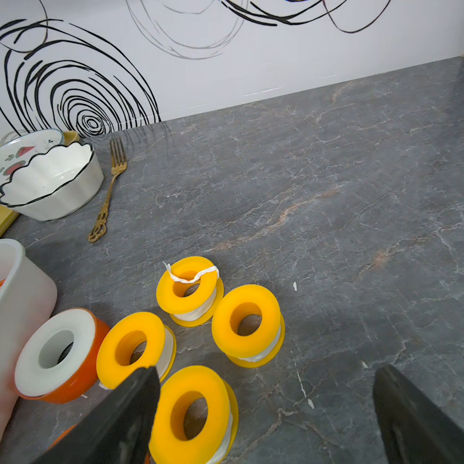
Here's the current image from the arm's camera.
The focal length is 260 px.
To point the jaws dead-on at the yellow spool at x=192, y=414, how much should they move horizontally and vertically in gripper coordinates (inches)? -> 2.2 inches left and 4.5 inches down
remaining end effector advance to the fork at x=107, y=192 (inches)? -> about 12.4 inches
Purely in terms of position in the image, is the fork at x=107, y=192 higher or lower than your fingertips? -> higher
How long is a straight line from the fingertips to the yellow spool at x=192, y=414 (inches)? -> about 5.4 inches
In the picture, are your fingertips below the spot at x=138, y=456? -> no
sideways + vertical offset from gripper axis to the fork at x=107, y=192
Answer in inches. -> 9.6 inches left and 1.6 inches down
